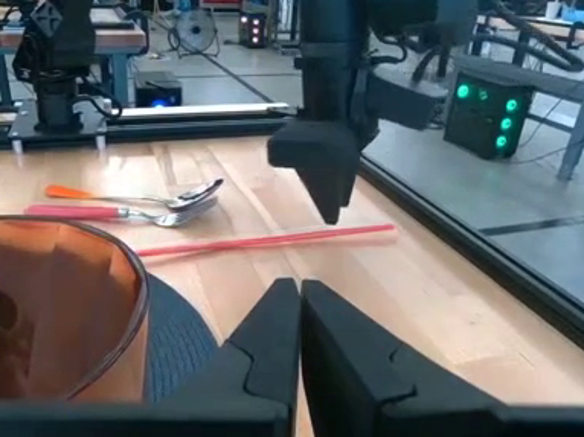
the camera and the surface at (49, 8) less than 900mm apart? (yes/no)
yes
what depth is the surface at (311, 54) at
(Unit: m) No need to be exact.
approx. 0.40m
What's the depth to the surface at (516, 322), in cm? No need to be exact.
approx. 41cm
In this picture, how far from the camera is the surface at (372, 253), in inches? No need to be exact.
approx. 20in
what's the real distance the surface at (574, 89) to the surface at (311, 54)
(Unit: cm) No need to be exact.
approx. 300cm
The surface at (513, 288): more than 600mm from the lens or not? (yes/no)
no
